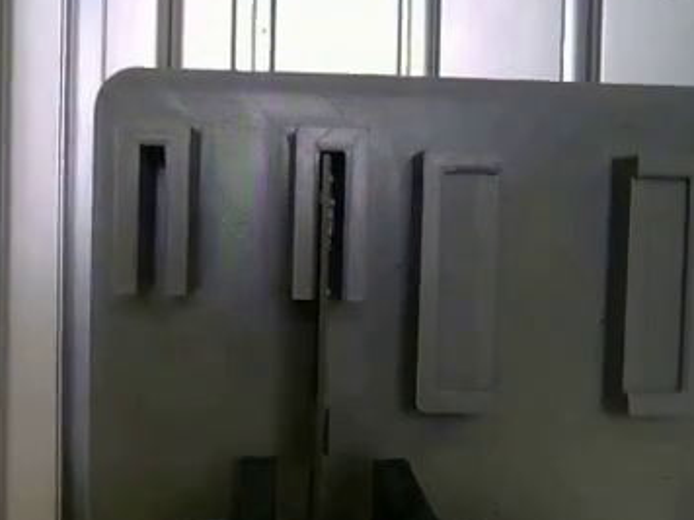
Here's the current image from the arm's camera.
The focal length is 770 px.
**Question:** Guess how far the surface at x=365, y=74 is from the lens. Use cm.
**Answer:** 18.4 cm.

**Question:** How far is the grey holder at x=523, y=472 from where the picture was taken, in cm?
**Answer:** 18.5 cm.

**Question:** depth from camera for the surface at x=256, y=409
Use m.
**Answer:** 0.177 m.

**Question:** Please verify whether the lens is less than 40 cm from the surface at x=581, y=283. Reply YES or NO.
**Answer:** YES.

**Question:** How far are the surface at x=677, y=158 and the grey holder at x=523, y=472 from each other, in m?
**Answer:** 0.079 m.

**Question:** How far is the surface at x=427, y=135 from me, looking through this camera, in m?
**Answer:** 0.178 m.

